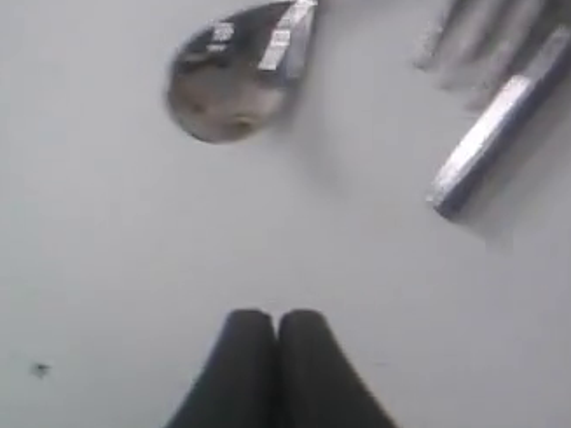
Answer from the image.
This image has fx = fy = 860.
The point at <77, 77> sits 25.8 centimetres from the camera.
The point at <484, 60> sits 22.4 centimetres from the camera.
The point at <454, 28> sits 22.6 centimetres from the camera.
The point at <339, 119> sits 23.5 centimetres from the camera.
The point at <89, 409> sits 26.1 centimetres from the camera.
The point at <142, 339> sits 25.5 centimetres from the camera.
